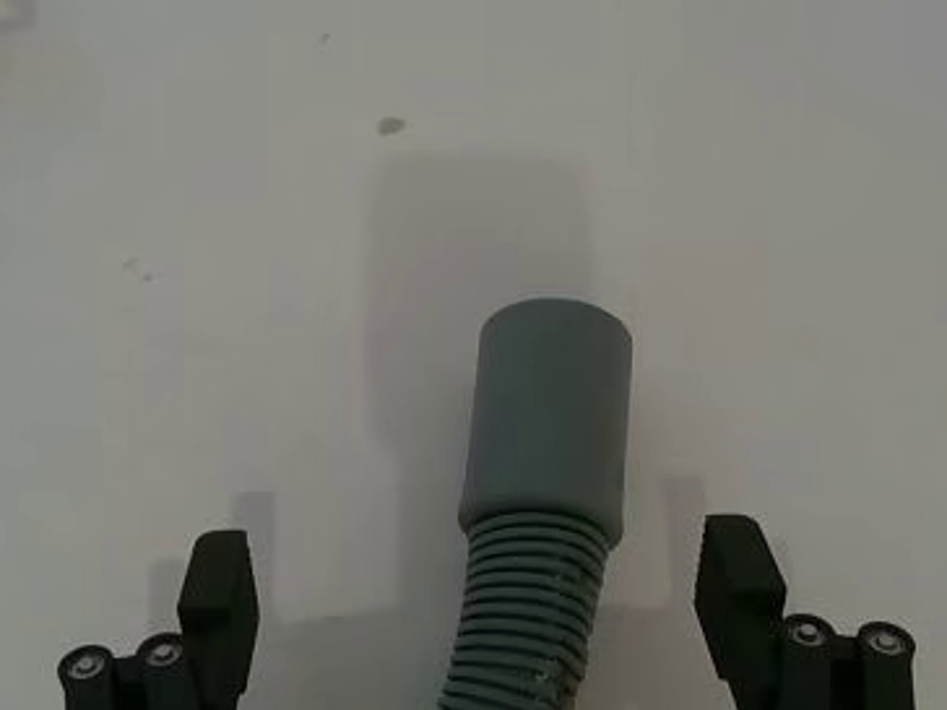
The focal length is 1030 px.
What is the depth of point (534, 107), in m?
0.202
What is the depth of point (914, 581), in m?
0.170
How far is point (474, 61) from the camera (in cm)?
20.6
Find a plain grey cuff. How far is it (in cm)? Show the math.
Pixel: (550, 422)
Edge pixels: (471, 409), (628, 428)
Apparent size = sqrt((628 - 471)^2 + (428 - 409)^2) = 158 px
Physical size: about 2.4 cm
Depth = focal length * physical size / apparent size = 1030 * 2.4 / 158 = 15.6 cm
